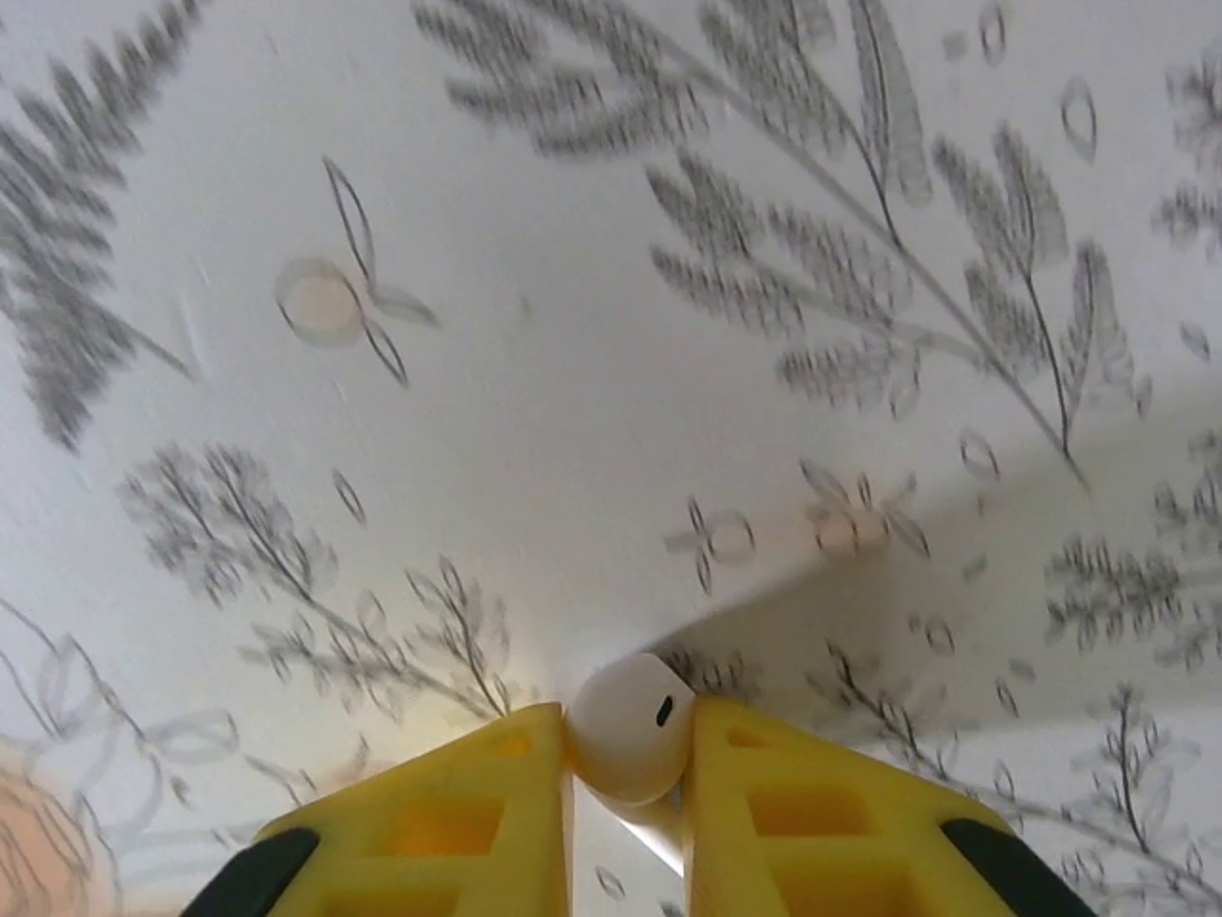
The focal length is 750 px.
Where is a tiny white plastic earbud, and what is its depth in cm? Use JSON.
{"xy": [631, 726], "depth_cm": 8.6}
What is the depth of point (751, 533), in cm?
8.8
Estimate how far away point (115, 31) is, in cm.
7.0
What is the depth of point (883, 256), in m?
0.080
